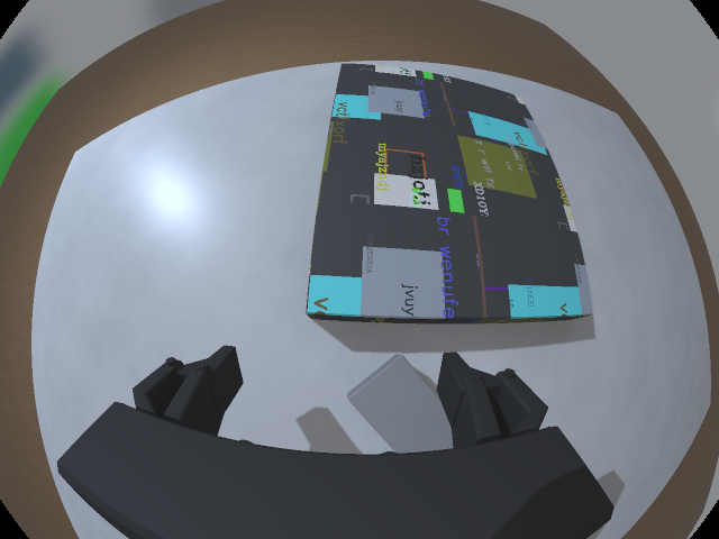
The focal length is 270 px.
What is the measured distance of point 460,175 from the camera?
0.524 feet

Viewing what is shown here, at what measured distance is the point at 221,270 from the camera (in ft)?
0.507

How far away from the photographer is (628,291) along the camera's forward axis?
0.168m

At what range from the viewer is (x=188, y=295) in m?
0.148

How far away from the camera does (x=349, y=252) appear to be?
13.8 centimetres

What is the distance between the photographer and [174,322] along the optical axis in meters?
0.141

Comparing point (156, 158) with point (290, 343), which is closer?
point (290, 343)

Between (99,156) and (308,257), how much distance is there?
308 millimetres

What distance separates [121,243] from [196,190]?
0.265 feet

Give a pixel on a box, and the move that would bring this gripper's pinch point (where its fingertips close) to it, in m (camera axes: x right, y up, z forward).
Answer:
(439, 208), offset (0.058, 0.082, 0.042)

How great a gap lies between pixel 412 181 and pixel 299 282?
9.3 centimetres

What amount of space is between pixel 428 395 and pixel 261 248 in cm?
13.0

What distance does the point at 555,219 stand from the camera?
6.14 inches

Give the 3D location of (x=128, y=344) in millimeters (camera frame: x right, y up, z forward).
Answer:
(-164, -53, 133)

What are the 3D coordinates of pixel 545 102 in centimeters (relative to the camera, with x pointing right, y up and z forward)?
(25.4, 22.8, 24.9)

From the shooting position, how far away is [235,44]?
1340 millimetres

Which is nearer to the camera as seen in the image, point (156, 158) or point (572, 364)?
point (572, 364)

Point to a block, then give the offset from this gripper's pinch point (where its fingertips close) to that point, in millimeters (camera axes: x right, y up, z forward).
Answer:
(402,408), offset (31, -24, 10)
